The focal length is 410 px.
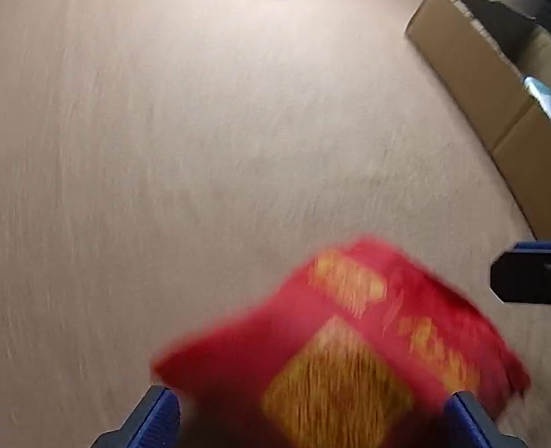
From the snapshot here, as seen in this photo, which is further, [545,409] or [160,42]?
[160,42]

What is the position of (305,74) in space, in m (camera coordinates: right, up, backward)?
(0.019, 0.102, -0.265)

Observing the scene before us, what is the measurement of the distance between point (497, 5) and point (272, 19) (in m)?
0.24

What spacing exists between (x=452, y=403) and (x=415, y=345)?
1.19 inches

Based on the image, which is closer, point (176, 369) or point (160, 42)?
point (176, 369)

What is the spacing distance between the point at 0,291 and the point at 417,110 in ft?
0.92

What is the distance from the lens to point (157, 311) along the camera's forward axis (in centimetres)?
15.8

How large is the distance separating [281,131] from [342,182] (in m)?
0.04

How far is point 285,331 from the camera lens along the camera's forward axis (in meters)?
0.13

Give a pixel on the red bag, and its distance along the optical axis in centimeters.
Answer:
[363, 359], 12.0 centimeters

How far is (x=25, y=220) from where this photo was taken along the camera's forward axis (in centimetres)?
16.2

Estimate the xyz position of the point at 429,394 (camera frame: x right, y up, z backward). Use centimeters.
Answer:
(4.9, -5.4, -11.6)

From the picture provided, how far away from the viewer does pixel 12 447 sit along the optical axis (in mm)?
114

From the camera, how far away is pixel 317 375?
0.12 meters

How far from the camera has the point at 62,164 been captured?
18.2 centimetres

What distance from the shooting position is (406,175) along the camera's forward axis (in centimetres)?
24.0

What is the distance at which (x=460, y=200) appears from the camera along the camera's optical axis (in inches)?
9.61
